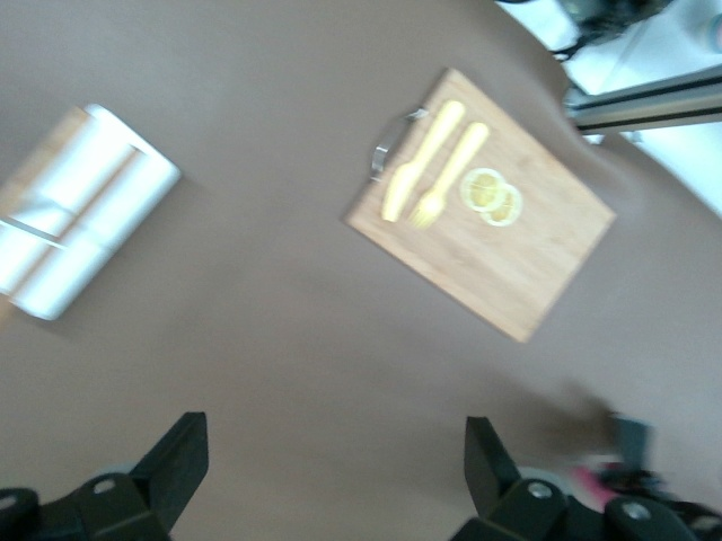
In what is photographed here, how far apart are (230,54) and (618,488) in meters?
0.753

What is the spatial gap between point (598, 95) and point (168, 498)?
2.151 feet

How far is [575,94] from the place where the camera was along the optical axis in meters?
0.603

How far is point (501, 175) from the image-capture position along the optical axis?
605mm

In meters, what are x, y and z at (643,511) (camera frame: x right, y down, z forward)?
(0.061, 0.052, 0.095)

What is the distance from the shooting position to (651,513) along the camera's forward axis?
3.69 inches

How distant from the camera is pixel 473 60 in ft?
1.858

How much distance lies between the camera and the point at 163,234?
0.527 m

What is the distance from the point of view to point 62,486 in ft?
1.854

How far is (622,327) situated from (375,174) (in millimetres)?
490

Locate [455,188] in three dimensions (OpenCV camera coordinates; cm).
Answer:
(12.2, -11.7, 59.1)

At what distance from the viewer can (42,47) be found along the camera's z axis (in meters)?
0.460

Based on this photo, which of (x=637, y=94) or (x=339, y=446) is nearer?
(x=637, y=94)

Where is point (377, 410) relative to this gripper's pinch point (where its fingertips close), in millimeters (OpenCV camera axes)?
(29, 138, 482)

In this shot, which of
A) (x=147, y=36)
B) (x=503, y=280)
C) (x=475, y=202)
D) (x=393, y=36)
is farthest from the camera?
(x=503, y=280)

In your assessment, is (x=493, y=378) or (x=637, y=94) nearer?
(x=637, y=94)

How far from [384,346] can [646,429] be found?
0.406 metres

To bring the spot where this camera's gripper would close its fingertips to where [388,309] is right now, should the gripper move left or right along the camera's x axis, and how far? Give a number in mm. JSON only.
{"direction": "right", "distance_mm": 44}

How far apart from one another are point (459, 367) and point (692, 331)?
0.439 meters

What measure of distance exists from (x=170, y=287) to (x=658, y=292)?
0.750 metres

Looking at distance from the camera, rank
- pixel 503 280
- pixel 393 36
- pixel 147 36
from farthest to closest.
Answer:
pixel 503 280, pixel 393 36, pixel 147 36

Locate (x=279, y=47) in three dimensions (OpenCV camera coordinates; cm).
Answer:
(-10.0, -26.8, 51.2)

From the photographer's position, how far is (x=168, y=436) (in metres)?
0.131

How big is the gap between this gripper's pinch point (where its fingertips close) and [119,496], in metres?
0.079

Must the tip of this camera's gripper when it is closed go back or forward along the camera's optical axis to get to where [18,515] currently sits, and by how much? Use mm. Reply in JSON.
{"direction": "back", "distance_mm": 70}

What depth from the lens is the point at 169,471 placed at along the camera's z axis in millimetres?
122

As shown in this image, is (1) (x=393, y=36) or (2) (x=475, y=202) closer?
(1) (x=393, y=36)
